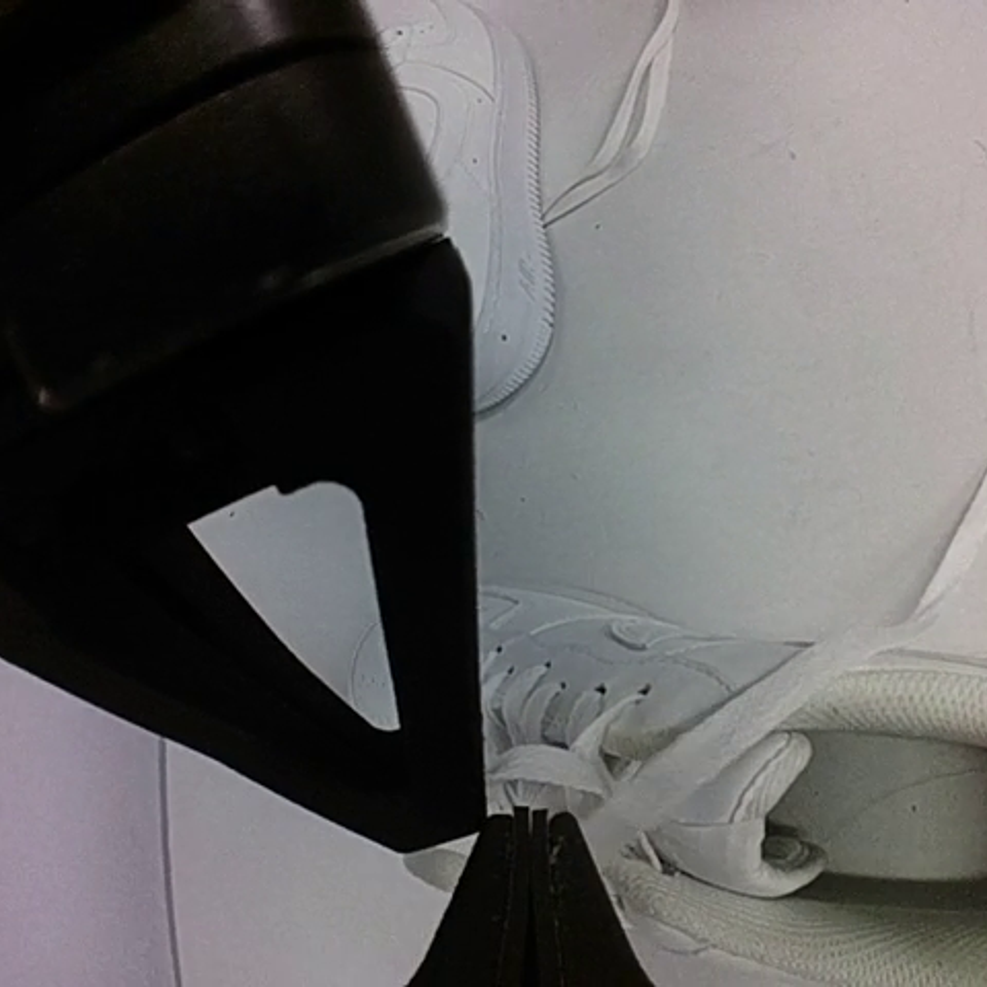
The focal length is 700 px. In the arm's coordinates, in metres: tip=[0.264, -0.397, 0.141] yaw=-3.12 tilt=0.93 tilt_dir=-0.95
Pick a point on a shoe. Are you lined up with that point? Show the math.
Shoe: pixel (461, 70)
Spot straight below the gripper: (643, 803)
Gap right in the picture ~ -0.100 m
Gap up in the picture ~ 0.289 m
Picture right, in the arm's axes = (cos(yaw), sin(yaw)) = (cos(-3.12), sin(-3.12)) = (-1.000, -0.022)
Picture up, in the arm's axes = (-sin(yaw), cos(yaw)) = (0.022, -1.000)
Move = gap right * picture right + gap up * picture up = -0.100 * (-1.000, -0.022) + 0.289 * (0.022, -1.000) = (0.106, -0.287) m
Target = tip + move = (0.264, -0.397) + (0.106, -0.287) = (0.370, -0.684) m
Length of the move = sqrt(0.106**2 + (-0.287)**2) = 0.306 m
Lined up (within 0.02 m)? 0.306 >= 0.02, so no
